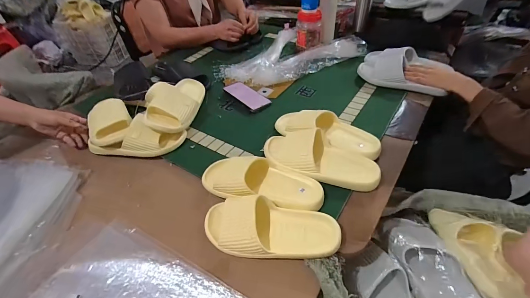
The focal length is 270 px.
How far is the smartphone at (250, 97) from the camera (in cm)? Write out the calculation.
Edges: (229, 85), (264, 107)
Real size across the line of sight ≈ 12.8 cm
Apparent size = √((264 − 229)² + (107 − 85)²) = 41 px
Depth = focal length × real size ÷ apparent size = 270 × 12.8 ÷ 41 = 84.3 cm
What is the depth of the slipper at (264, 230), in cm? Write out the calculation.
Edges: (204, 225), (341, 229)
Real size across the line of sight ≈ 24.4 cm
Apparent size = √((341 − 204)² + (229 − 225)²) = 137 px
Depth = focal length × real size ÷ apparent size = 270 × 24.4 ÷ 137 = 48.1 cm
